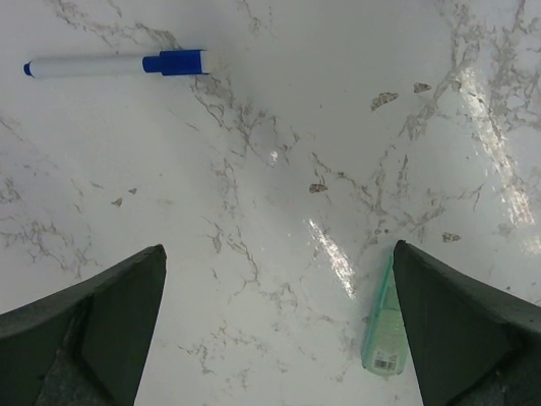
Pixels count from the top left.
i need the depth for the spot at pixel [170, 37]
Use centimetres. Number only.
22
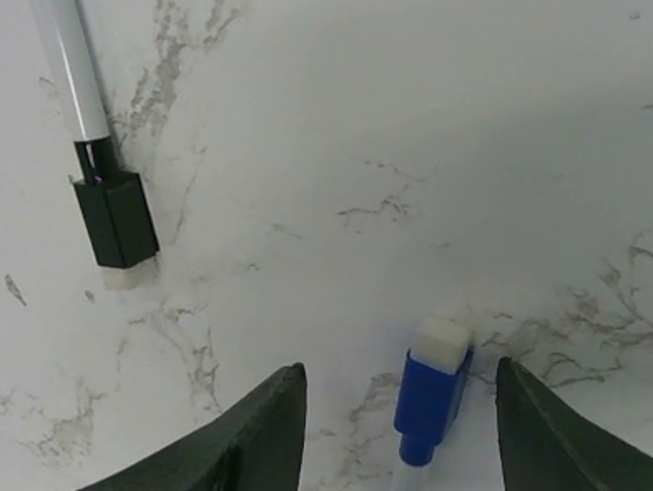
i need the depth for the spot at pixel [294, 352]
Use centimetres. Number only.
18
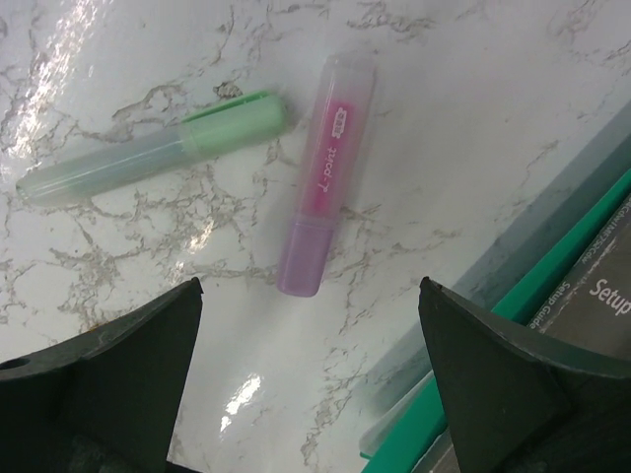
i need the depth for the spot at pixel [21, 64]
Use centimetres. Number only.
16
